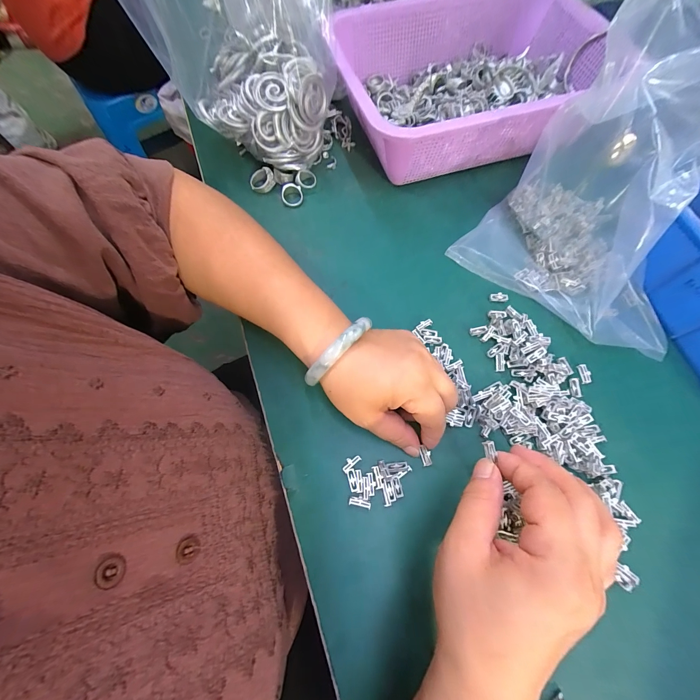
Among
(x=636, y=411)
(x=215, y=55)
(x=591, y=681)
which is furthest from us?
(x=215, y=55)

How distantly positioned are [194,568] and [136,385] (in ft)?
0.37

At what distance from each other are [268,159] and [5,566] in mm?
368

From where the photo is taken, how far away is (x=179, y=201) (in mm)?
236

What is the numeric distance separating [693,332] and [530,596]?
0.924 feet

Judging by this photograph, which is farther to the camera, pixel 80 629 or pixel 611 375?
pixel 611 375

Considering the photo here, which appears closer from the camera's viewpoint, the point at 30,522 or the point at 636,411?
the point at 30,522

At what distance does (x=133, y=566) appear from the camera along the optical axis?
0.16 metres

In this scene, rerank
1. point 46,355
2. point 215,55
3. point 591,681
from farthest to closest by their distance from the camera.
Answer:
point 215,55 → point 591,681 → point 46,355

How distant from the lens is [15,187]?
16.1 centimetres

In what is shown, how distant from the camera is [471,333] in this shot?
0.917 ft

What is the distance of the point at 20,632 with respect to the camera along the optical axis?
12.0 centimetres

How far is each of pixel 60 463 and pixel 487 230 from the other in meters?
0.37

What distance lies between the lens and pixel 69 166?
0.18 m

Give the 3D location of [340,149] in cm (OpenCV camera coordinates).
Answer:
(-1.2, -24.8, 37.5)

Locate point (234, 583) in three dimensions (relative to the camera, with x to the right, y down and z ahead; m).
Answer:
(-0.070, 0.141, 0.183)

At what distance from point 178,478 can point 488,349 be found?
26.0 cm

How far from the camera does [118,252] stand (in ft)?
0.67

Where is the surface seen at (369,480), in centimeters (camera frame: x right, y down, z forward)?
(1.5, 9.9, 23.1)

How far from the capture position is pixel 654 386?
26.5 centimetres

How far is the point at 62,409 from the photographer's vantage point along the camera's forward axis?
152 mm

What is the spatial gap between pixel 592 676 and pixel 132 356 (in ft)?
1.18

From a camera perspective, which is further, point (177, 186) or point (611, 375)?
point (611, 375)
